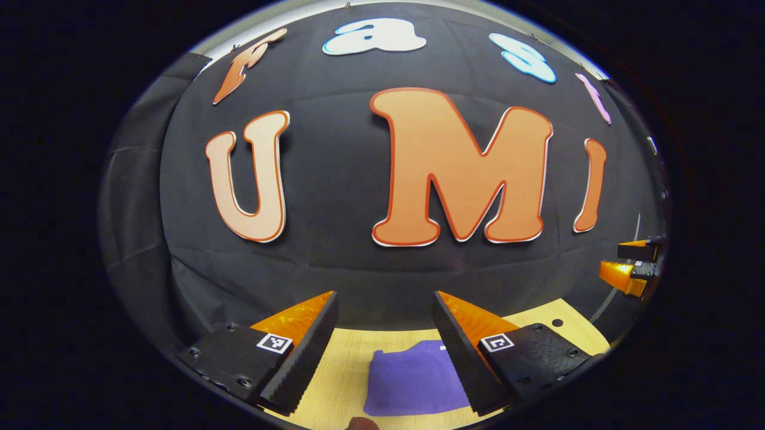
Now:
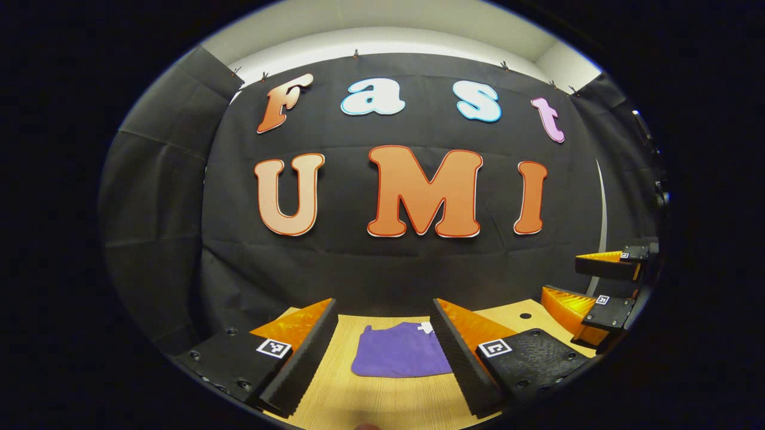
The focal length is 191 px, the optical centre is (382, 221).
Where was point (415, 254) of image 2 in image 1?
[450, 267]
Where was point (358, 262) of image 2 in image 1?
[361, 279]
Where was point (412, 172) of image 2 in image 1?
[452, 133]
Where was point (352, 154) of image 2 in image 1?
[340, 106]
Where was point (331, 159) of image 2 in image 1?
[304, 117]
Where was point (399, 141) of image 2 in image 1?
[424, 85]
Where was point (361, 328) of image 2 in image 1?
[370, 351]
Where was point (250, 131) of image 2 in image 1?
[206, 104]
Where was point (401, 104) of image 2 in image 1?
[421, 41]
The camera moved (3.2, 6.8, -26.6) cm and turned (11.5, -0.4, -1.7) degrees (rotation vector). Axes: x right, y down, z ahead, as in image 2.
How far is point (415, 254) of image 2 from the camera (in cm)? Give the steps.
In image 1: (450, 267)
Lens distortion: too large to triangulate
Estimated depth ~ 61.8 cm
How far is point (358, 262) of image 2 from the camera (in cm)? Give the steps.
In image 1: (361, 279)
Lens distortion: too large to triangulate
Estimated depth ~ 64.4 cm
